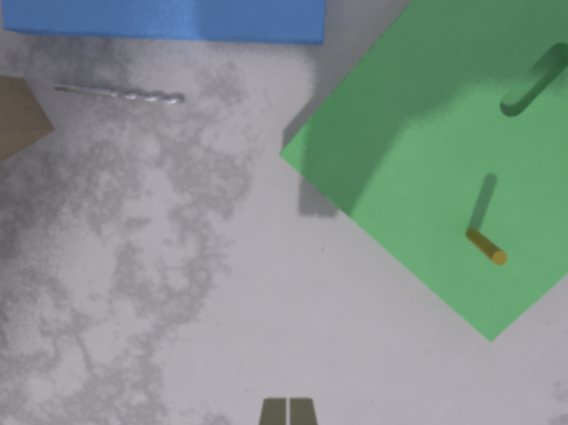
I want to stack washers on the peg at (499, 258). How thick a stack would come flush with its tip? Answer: Around 3.1 cm.
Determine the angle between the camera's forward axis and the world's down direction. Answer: Around 13 degrees.
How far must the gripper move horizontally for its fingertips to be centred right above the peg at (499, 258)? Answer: Around 7.8 cm.
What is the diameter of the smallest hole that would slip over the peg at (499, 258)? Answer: Around 0.5 cm.
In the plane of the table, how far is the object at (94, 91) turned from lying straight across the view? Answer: Around 6 degrees.
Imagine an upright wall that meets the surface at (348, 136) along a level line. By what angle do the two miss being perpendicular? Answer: Around 0 degrees.
